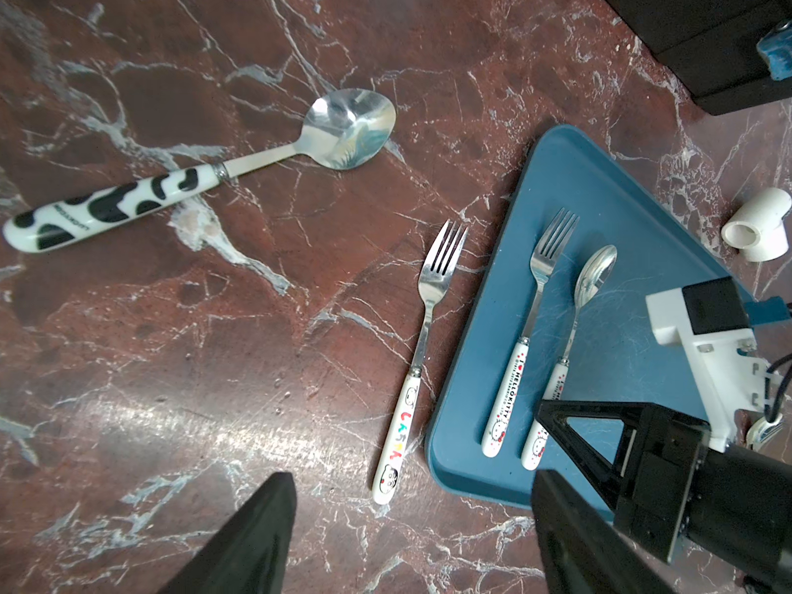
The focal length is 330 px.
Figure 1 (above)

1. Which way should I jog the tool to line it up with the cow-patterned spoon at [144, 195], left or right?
left
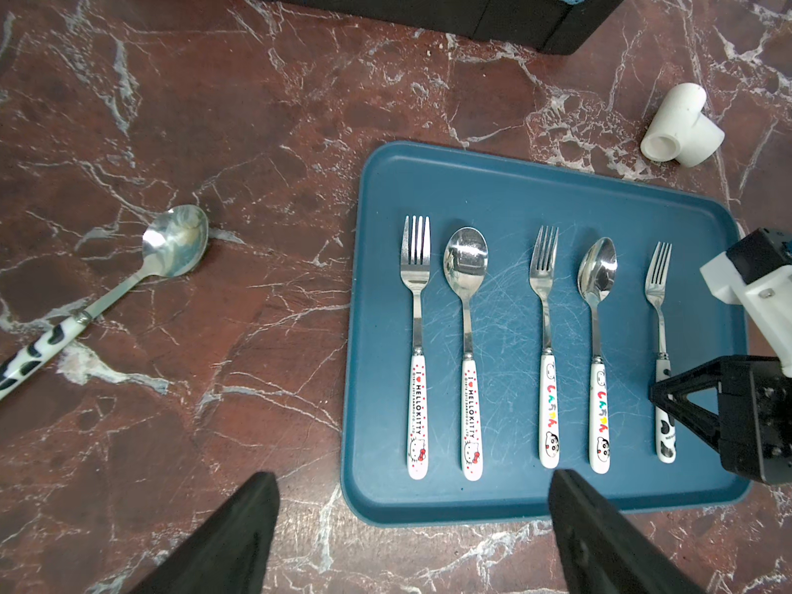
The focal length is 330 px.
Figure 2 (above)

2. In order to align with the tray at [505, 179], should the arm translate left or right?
right
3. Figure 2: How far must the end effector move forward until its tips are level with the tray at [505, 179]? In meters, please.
0.241 m
